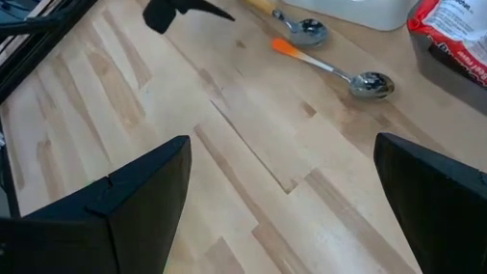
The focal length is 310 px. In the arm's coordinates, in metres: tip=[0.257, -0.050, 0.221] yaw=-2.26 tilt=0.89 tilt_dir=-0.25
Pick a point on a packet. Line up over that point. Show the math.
Packet: at (464, 13)
Where the gripper would land: (382, 207)
Error right in the picture ≈ 0.093 m
Error up in the picture ≈ 0.137 m
Picture right, in the arm's axes = (cos(yaw), sin(yaw)) = (cos(-2.26), sin(-2.26)) = (-0.636, -0.772)
Picture up, in the arm's axes = (-sin(yaw), cos(yaw)) = (0.772, -0.636)
Move = error right · picture right + error up · picture up = 0.093 · (-0.636, -0.772) + 0.137 · (0.772, -0.636) = (0.047, -0.159) m
New position = tip + move = (0.257, -0.050) + (0.047, -0.159) = (0.304, -0.209) m
Length of the move = √(0.047² + (-0.159)²) = 0.166 m
Lined up to begin with (within 0.02 m)? 0.166 ≥ 0.02, so no
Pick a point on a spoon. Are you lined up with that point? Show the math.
Spoon: at (371, 85)
Where the gripper would land: (382, 207)
Error right in the picture ≈ 0.008 m (measured parallel to the ground, though from here the point appears left of the landing spot)
Error up in the picture ≈ 0.117 m
Picture right, in the arm's axes = (cos(yaw), sin(yaw)) = (cos(-2.26), sin(-2.26)) = (-0.636, -0.772)
Picture up, in the arm's axes = (-sin(yaw), cos(yaw)) = (0.772, -0.636)
Move = error right · picture right + error up · picture up = 0.008 · (-0.636, -0.772) + 0.117 · (0.772, -0.636) = (0.085, -0.081) m
New position = tip + move = (0.257, -0.050) + (0.085, -0.081) = (0.342, -0.131) m
Length of the move = √(0.085² + (-0.081)²) = 0.117 m
Lined up (within 0.02 m)? 0.117 ≥ 0.02, so no
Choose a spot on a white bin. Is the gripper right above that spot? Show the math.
White bin: at (380, 13)
Where the gripper would land: (382, 207)
Error right in the picture ≈ 0.030 m
Error up in the picture ≈ 0.187 m
Picture right, in the arm's axes = (cos(yaw), sin(yaw)) = (cos(-2.26), sin(-2.26)) = (-0.636, -0.772)
Picture up, in the arm's axes = (-sin(yaw), cos(yaw)) = (0.772, -0.636)
Move = error right · picture right + error up · picture up = 0.030 · (-0.636, -0.772) + 0.187 · (0.772, -0.636) = (0.125, -0.142) m
New position = tip + move = (0.257, -0.050) + (0.125, -0.142) = (0.382, -0.192) m
Length of the move = √(0.125² + (-0.142)²) = 0.189 m
Lined up (within 0.02 m)? 0.189 ≥ 0.02, so no
